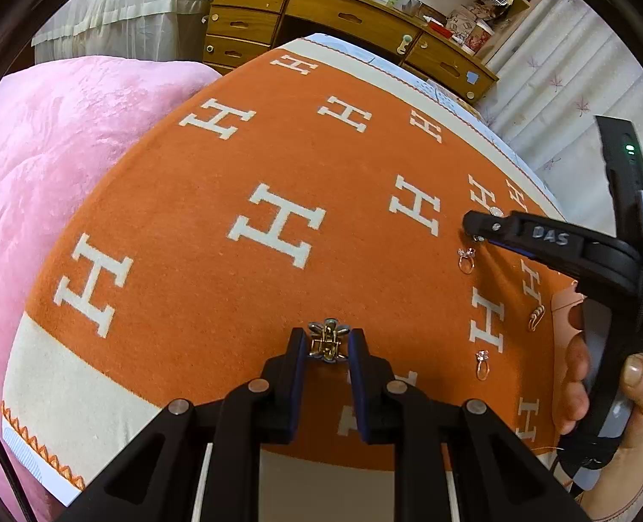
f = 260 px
Of the two, the spot at (333, 307) and the spot at (359, 159), the one nearest the camera is the spot at (333, 307).
The depth of the spot at (244, 134) is seventeen centimetres.
The real-world distance between the spot at (244, 134) and the spot at (388, 57) is approximately ninety-four centimetres.
Of the spot at (203, 270) and the spot at (388, 57), the one farther from the camera is the spot at (388, 57).
The spot at (367, 422) has a depth from the camera of seven centimetres.
The estimated depth of the spot at (422, 129) from the camera is twenty-six centimetres.
A straight line from the spot at (203, 270) to the spot at (422, 129) would be twenty-seven centimetres long.
